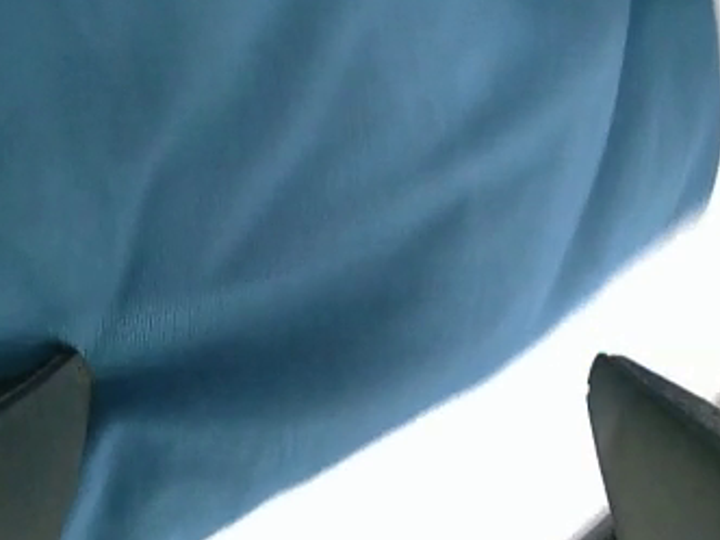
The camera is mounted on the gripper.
Q: In the direction the gripper is pointing, how far off is the cloth at (189, 68), in cm? Digits only.
A: 3
Q: Is the cloth at (189, 68) positioned to the left or right of the gripper in this frame?
A: left
